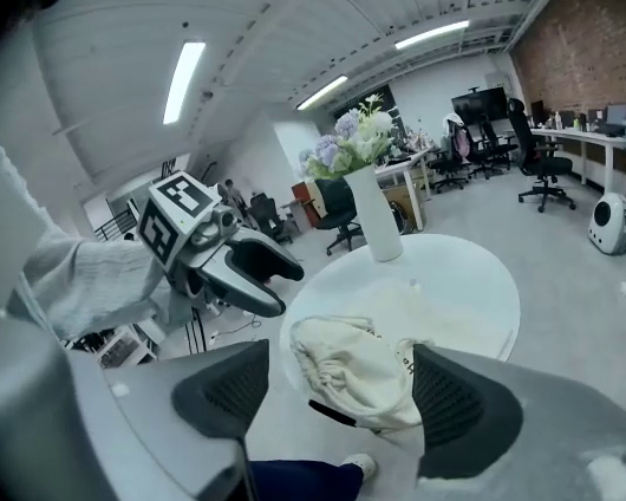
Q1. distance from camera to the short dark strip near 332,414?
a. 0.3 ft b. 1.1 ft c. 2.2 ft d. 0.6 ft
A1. d

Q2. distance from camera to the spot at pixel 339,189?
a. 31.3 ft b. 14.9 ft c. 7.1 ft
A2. c

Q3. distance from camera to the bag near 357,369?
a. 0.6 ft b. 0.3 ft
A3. a

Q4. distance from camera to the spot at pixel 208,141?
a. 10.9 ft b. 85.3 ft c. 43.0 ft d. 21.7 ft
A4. a

